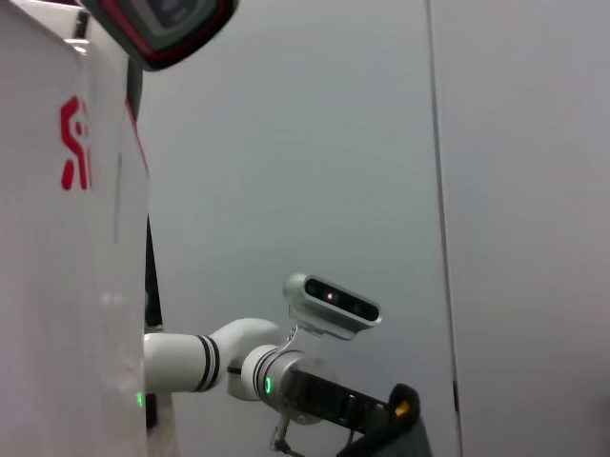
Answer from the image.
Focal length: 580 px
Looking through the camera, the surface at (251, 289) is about 771 mm away.
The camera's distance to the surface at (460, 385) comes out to 790 mm.
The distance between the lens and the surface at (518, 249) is 769 mm.
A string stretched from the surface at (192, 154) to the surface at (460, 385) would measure 476 mm.
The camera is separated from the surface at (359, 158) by 750 mm.
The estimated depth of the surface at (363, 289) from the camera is 769 mm.
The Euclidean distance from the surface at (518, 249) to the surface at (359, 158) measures 244 mm.
